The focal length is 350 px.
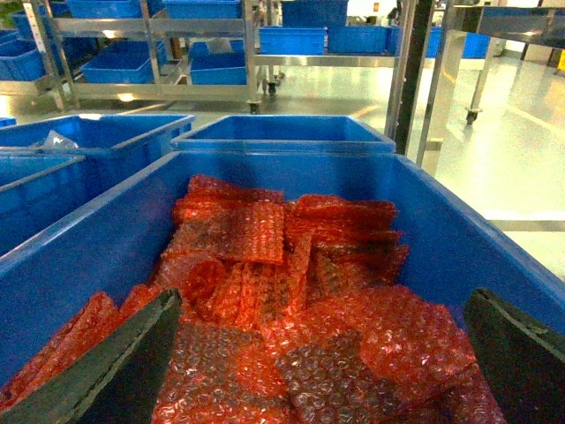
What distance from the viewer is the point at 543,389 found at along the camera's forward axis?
2.95 inches

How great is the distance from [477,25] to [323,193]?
484mm

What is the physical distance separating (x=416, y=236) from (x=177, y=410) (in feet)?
1.05

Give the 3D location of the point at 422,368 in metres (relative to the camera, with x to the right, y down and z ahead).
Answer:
(0.090, 0.100, 0.237)

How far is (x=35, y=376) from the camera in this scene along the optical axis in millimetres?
225

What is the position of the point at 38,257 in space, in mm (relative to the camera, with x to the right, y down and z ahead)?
(-173, 26, 244)

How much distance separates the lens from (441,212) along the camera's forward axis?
1.170 feet

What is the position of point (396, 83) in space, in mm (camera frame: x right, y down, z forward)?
(233, -294, 763)

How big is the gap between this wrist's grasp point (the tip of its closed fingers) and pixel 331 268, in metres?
0.33

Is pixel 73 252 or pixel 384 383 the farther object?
pixel 73 252

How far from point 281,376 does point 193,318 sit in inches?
3.54

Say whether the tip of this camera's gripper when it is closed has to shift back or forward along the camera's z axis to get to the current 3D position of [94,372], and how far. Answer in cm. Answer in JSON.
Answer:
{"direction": "back", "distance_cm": 3.5}

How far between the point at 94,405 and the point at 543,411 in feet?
0.29

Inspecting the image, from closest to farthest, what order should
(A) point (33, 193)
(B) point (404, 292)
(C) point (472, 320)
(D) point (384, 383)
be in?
(C) point (472, 320) → (D) point (384, 383) → (B) point (404, 292) → (A) point (33, 193)

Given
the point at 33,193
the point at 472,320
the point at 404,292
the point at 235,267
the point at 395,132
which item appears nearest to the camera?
the point at 472,320

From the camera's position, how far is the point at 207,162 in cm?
54.4

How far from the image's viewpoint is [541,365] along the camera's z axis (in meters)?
0.07

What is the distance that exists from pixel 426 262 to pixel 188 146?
0.39 metres

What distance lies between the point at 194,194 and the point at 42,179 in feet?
0.61

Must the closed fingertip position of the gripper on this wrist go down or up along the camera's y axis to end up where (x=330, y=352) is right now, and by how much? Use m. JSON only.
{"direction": "down", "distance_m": 0.073}

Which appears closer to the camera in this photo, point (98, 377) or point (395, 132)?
point (98, 377)

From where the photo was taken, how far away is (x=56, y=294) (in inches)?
10.27

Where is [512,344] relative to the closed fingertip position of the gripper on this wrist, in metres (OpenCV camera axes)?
(0.043, 0.007, -0.019)

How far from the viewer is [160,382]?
0.09 m

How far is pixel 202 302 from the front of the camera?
32.1 cm

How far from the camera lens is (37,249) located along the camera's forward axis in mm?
245
